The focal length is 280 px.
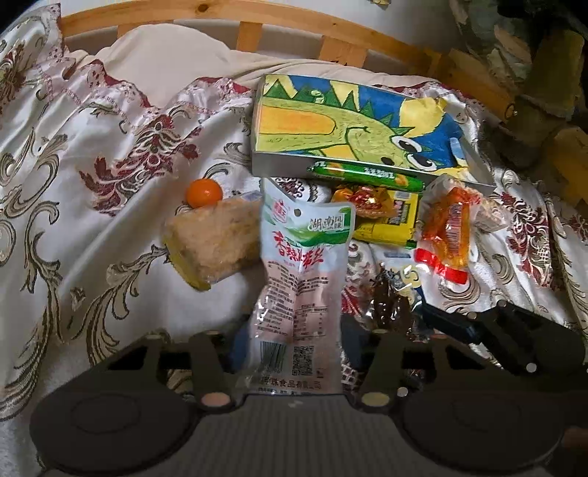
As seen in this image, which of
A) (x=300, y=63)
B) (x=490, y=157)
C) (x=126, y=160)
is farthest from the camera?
(x=300, y=63)

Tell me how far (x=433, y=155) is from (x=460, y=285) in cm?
24.6

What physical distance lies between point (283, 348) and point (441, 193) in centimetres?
23.8

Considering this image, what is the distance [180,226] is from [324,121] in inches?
11.63

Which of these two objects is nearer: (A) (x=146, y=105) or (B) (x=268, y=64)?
(A) (x=146, y=105)

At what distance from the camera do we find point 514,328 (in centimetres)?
13.3

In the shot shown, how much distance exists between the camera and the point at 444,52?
559 millimetres

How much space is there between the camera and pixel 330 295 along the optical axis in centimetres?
16.3

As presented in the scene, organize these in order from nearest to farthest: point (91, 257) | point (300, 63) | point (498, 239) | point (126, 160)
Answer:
point (91, 257), point (126, 160), point (498, 239), point (300, 63)

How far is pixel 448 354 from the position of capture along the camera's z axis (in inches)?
3.15

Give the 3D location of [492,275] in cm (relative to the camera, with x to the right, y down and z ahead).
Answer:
(23.2, 2.4, 26.1)

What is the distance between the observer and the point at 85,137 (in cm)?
20.7

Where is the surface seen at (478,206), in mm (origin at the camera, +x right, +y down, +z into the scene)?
(198, -54, 245)

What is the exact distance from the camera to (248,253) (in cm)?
19.0

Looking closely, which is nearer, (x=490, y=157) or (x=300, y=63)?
(x=490, y=157)

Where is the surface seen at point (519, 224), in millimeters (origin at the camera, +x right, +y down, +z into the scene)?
(364, -50, 333)

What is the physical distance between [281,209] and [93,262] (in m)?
0.134

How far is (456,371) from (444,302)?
188mm

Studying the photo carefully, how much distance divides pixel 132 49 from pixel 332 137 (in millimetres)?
384

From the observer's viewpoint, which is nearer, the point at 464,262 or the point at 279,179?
the point at 464,262

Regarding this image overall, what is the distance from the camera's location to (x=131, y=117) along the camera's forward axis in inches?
11.72

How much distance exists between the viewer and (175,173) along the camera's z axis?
223 millimetres

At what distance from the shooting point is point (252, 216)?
21.5 centimetres
